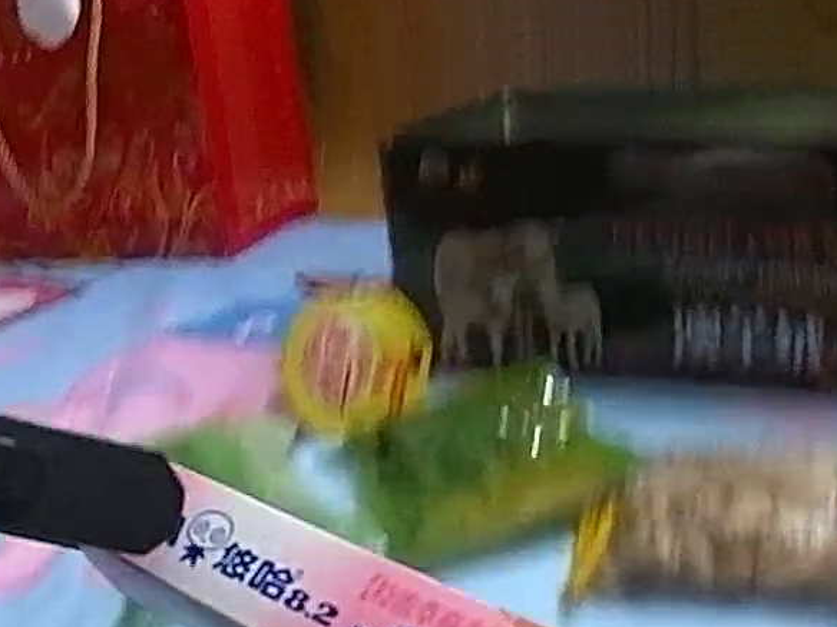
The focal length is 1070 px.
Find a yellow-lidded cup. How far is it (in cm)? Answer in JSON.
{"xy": [357, 355], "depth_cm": 32.4}
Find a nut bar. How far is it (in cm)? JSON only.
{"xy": [750, 526], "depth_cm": 24.0}
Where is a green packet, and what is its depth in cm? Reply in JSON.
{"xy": [475, 467], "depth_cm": 27.9}
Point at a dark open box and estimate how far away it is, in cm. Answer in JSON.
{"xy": [691, 251], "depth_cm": 32.5}
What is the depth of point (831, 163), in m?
0.297
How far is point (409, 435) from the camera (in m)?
0.304
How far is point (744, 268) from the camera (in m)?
0.321
